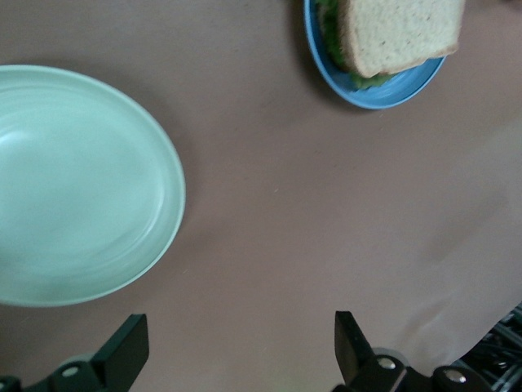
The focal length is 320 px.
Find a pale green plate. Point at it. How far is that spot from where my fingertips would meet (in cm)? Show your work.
Where the fingertips would meet: at (243, 319), depth ≈ 16.4 cm
Pale green plate: at (74, 184), depth ≈ 26.7 cm
Forward = object depth - fingertip depth = 26.7 - 16.4 = 10.3 cm
Right of the fingertips ≈ -15.0 cm
Down from the fingertips ≈ -7.5 cm
Total distance = √(forward² + right² + down²) = √(10.3² + (-15.0)² + (-7.5)²) = 19.7 cm
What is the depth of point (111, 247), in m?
0.296
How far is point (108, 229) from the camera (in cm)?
29.0
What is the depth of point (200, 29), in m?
0.272
